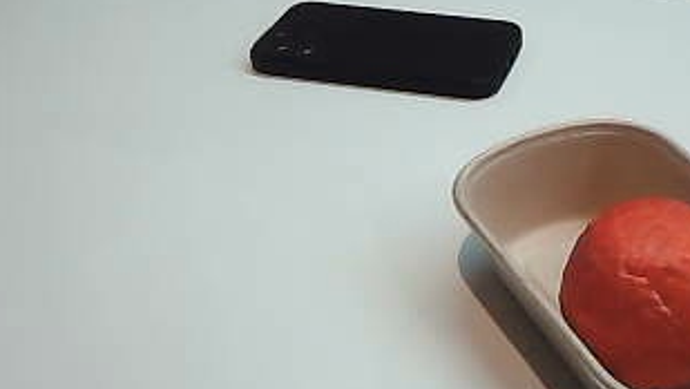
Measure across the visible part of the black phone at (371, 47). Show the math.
True size: about 16.9 cm
Endpoints: (259, 35), (512, 62)
Size in pixels = sqrt((512 - 259)^2 + (62 - 35)^2) = 254 px
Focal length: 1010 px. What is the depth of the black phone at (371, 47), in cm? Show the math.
Depth = focal length * true size / size in pixels = 1010 * 16.9 / 254 = 67.2 cm
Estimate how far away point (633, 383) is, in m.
0.392
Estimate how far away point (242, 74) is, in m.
0.644
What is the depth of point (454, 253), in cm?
49.5
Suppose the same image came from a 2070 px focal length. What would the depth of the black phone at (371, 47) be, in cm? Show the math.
Depth = focal length * true size / size in pixels = 2070 * 16.9 / 254 = 137.7 cm
